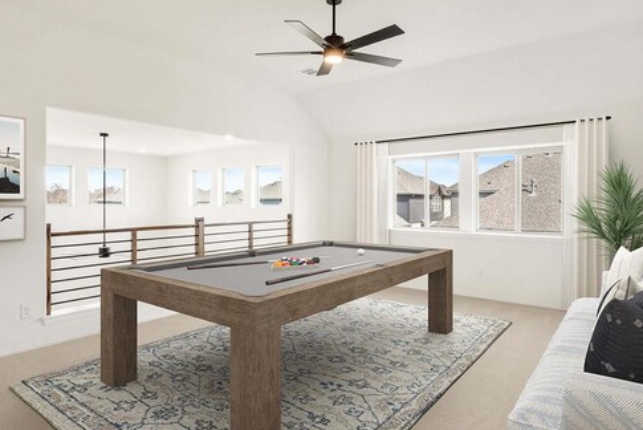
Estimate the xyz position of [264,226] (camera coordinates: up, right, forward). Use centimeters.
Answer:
(-20, -106, 781)

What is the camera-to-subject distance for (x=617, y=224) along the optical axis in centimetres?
401

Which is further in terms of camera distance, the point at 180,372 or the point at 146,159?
the point at 146,159

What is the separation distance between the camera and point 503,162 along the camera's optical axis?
5475 millimetres

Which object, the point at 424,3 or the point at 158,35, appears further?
the point at 158,35

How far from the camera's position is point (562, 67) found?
426 centimetres

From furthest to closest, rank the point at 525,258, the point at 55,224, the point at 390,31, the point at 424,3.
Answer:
the point at 55,224 → the point at 525,258 → the point at 424,3 → the point at 390,31

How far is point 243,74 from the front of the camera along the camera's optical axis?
5.30 metres

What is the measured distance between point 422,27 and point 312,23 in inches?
39.8

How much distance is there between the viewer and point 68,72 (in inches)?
149

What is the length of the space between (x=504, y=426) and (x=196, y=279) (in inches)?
76.1

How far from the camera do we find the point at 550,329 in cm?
400

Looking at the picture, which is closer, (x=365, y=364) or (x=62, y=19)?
(x=365, y=364)

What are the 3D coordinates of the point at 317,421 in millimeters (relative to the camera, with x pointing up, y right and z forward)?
(-1122, -20, 2318)

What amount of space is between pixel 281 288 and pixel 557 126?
411 cm

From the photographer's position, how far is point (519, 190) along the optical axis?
5314mm

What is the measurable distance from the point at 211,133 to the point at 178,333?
7.84 ft

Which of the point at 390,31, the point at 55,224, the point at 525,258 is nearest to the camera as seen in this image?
the point at 390,31

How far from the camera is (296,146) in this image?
628 centimetres

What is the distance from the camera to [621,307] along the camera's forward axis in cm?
150

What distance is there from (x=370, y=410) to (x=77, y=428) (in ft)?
5.15

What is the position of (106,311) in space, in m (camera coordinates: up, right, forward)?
(-0.61, -1.38, 2.73)

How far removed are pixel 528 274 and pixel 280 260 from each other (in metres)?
3.45
